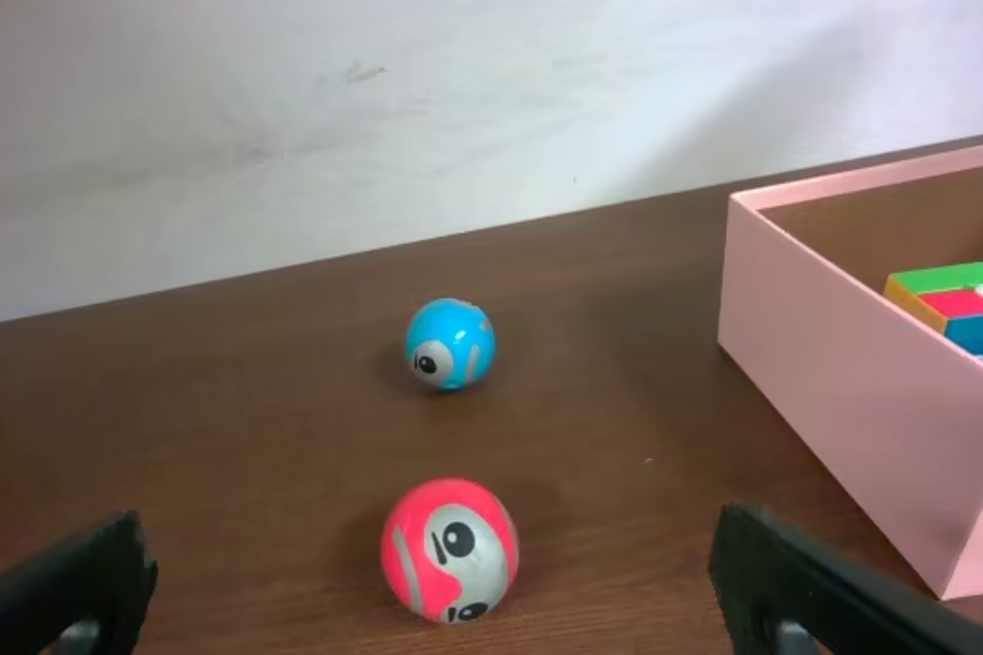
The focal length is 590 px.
Were both items moved onto the same ray from the camera without changing their distances, which would be the occluded one, the blue ball at (448, 333) or the red-and-grey ball at (448, 552)? -> The blue ball
Assuming the blue ball at (448, 333) and the red-and-grey ball at (448, 552) were identical in real size, which would cover more pixels, the red-and-grey ball at (448, 552) or the blue ball at (448, 333)? -> The red-and-grey ball
